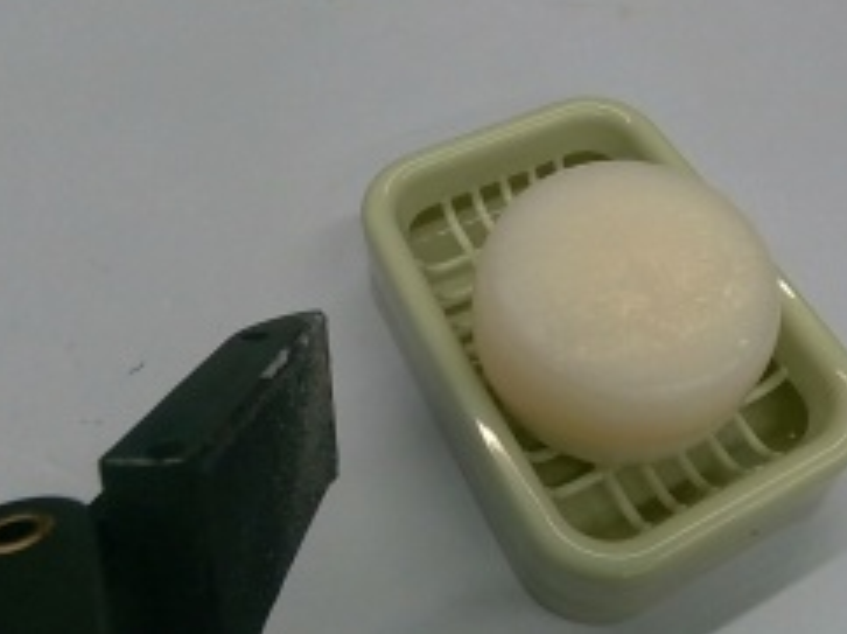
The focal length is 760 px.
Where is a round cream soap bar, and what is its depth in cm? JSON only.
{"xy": [628, 306], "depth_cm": 15.3}
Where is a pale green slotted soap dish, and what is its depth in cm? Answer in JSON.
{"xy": [432, 197], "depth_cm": 20.2}
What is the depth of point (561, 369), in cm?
15.0
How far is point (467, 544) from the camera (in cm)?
17.8
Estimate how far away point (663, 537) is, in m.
0.149
